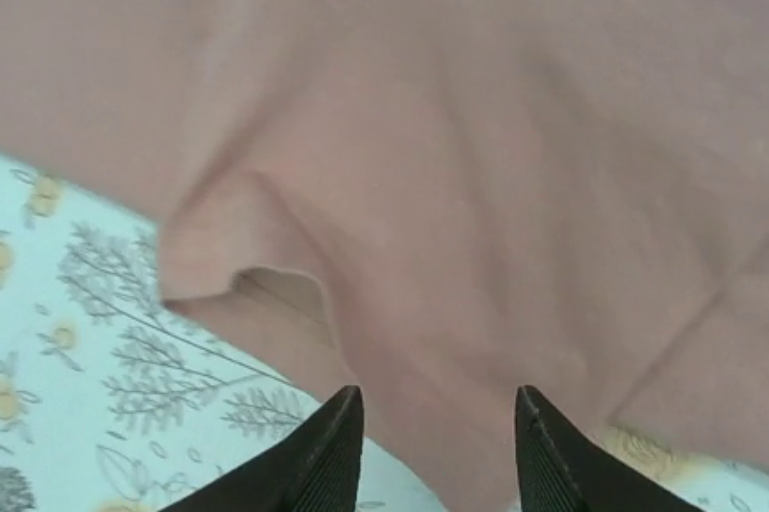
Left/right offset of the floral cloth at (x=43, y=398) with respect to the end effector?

It's 157 mm left.

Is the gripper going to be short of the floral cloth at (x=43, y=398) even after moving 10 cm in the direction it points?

No

